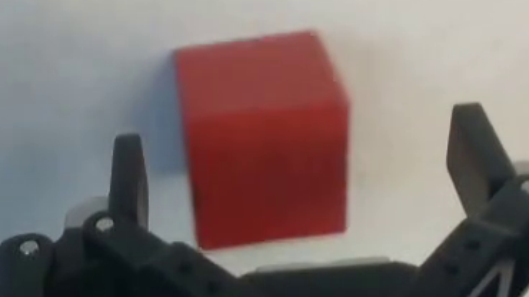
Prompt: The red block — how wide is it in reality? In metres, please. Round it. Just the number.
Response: 0.05

